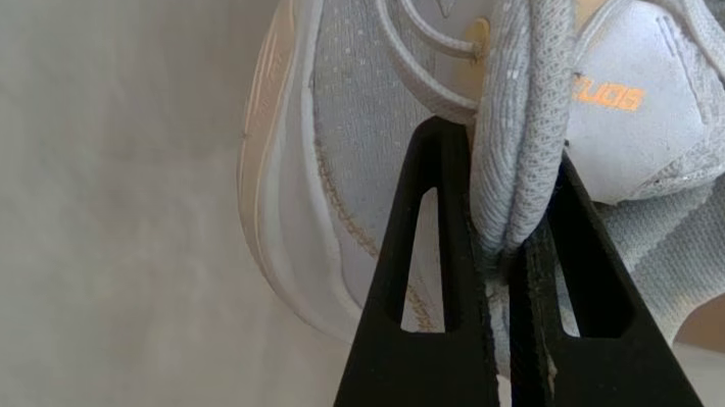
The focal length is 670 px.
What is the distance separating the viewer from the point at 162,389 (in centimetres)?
34.7

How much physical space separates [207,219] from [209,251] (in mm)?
16

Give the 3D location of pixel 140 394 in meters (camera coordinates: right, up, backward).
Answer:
(-0.108, -0.093, -0.344)

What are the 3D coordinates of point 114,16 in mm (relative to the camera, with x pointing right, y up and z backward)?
(-104, 80, -288)

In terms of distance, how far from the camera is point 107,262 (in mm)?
318

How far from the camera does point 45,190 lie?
0.301 meters

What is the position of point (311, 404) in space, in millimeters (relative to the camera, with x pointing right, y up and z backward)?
(-27, -110, -377)

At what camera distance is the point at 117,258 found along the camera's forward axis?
1.049 feet

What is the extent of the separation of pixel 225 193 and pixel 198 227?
0.069 feet

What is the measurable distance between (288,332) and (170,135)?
0.121 meters

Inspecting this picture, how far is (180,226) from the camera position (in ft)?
1.062

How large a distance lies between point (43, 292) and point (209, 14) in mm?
145

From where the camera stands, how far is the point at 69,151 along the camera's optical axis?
0.299m

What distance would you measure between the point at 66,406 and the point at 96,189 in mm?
108

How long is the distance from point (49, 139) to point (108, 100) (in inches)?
1.14

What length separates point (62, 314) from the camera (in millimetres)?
319

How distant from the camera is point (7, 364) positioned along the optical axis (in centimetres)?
31.8

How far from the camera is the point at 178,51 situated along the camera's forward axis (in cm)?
29.9
